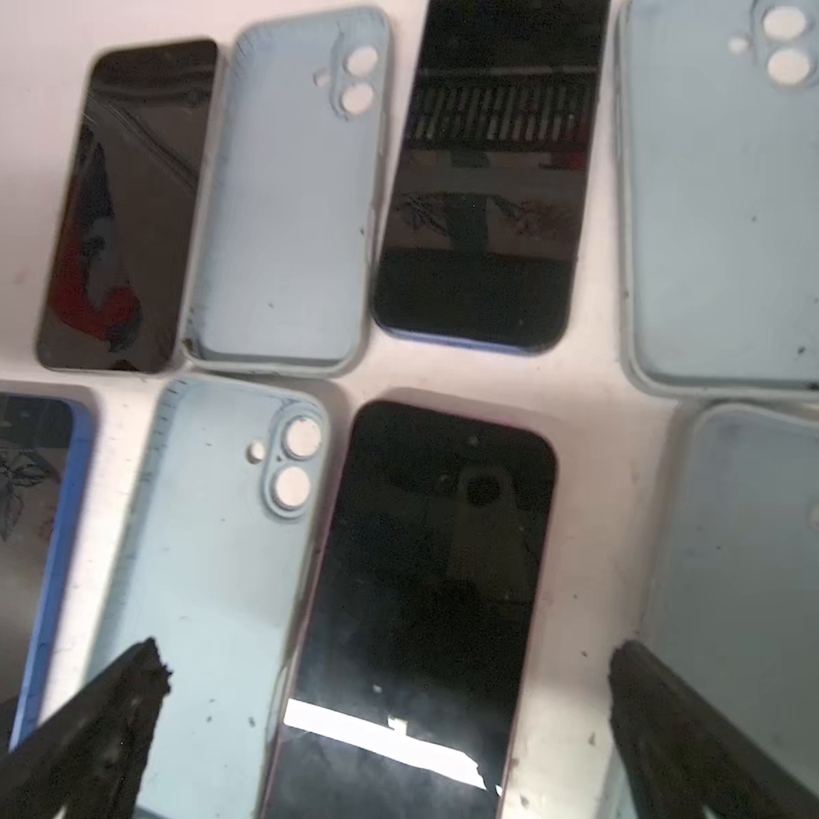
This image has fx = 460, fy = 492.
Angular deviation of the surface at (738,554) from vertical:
90 degrees
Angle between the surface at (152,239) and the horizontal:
1 degree
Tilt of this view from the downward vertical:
13 degrees
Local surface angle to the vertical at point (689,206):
89 degrees
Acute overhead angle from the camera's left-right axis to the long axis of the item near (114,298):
86 degrees
